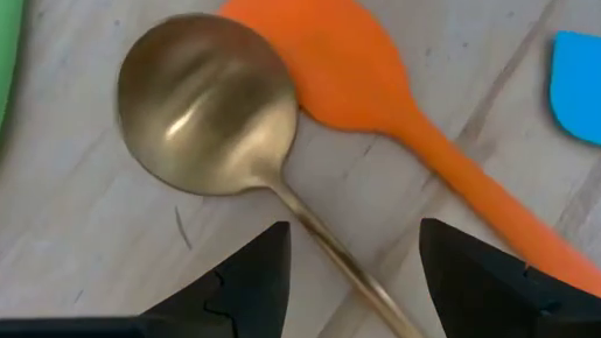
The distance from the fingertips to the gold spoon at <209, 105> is 5.5 cm.
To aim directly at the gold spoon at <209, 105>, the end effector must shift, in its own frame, up.
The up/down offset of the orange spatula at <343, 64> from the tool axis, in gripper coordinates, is 4.5 cm up.
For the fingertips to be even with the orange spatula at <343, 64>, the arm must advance 3.2 cm.
